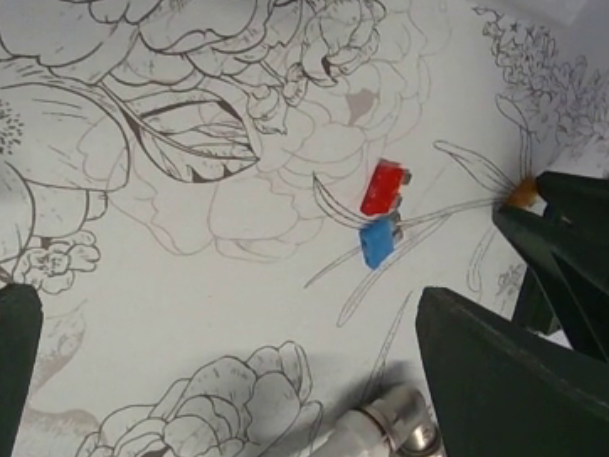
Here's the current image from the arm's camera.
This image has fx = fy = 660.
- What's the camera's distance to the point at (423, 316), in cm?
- 15.3 cm.
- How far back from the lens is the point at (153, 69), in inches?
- 6.7 in.
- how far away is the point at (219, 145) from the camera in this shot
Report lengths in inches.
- 7.7 in.
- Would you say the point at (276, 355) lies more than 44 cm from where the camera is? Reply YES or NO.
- NO.
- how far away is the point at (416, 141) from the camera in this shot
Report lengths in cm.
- 24.8 cm.
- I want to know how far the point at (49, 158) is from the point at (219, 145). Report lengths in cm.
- 5.1 cm.
